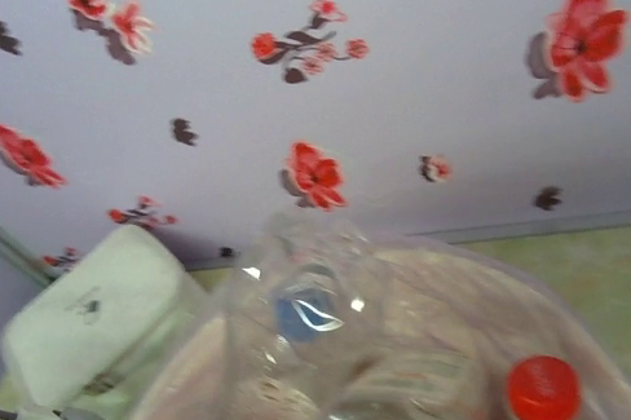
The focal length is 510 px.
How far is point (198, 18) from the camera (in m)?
0.513
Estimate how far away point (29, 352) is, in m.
0.679
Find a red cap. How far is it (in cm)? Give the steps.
Pixel: (542, 385)
Endpoints: (507, 392), (579, 392)
Size in the image = 579 - 507 = 72 px
Real size ≈ 3.0 cm
Depth = focal length · real size / size in the image = 510 · 3.0 / 72 = 21.2 cm
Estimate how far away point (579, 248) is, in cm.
59.1
